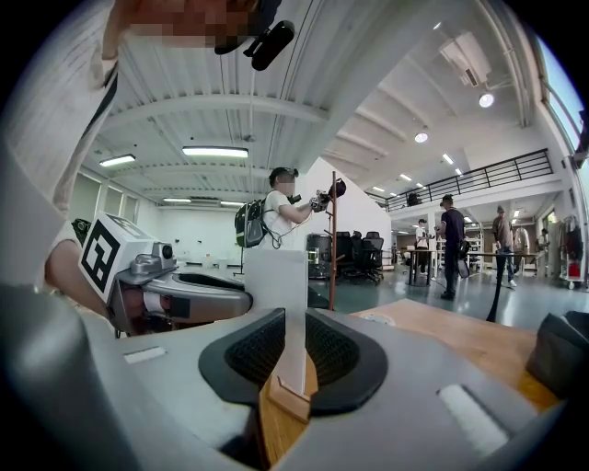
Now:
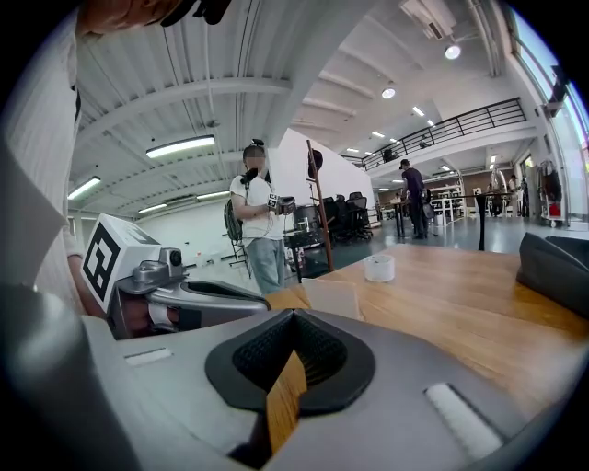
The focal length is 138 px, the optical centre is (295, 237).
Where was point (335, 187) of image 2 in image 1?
[353, 223]
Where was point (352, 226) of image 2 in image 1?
[364, 266]
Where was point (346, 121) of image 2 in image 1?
[376, 160]
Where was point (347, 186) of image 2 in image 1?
[366, 223]
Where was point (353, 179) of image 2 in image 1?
[374, 218]
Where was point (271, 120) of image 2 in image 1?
[304, 146]
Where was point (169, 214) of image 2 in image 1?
[191, 210]
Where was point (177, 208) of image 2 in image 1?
[200, 206]
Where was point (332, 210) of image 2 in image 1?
[346, 245]
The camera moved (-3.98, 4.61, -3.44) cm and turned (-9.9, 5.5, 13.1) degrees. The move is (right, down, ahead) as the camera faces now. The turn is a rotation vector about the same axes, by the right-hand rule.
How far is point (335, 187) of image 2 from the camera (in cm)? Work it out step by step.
In image 1: (353, 223)
Lens distortion: small
With the camera's turn undone = (353, 223) rotated by (9.9, -5.5, -13.1) degrees = (333, 188)
Shift in x = 333 − 335 = -2 px, too small to triangulate
Estimated depth ≈ 348.6 cm
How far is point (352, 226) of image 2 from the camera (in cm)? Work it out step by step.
In image 1: (364, 266)
Lens distortion: small
With the camera's turn undone = (364, 266) rotated by (9.9, -5.5, -13.1) degrees = (349, 227)
Shift in x = 349 − 352 = -3 px, too small to triangulate
Estimated depth ≈ 280.9 cm
